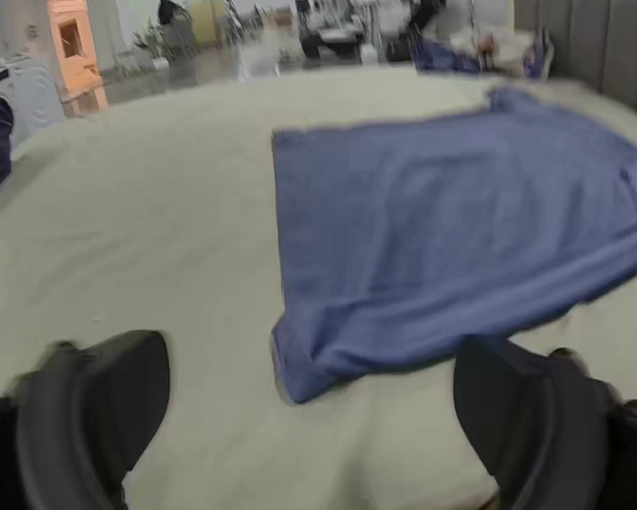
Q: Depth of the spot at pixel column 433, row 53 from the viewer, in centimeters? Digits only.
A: 91.1
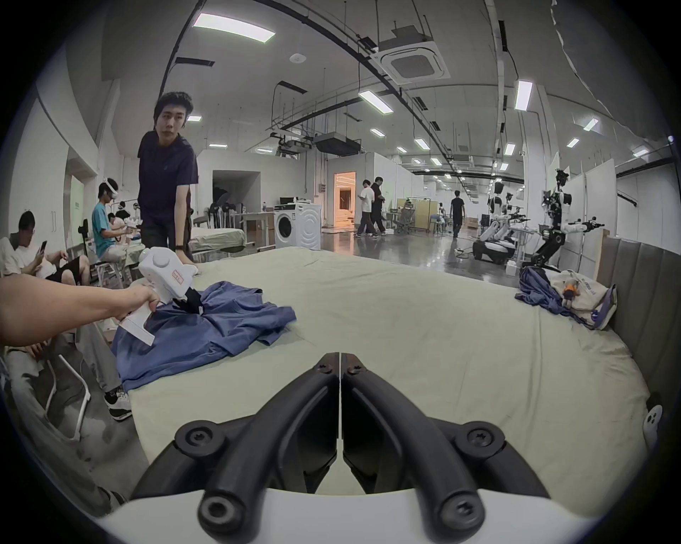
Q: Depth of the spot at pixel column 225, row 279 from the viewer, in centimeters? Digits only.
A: 75.6
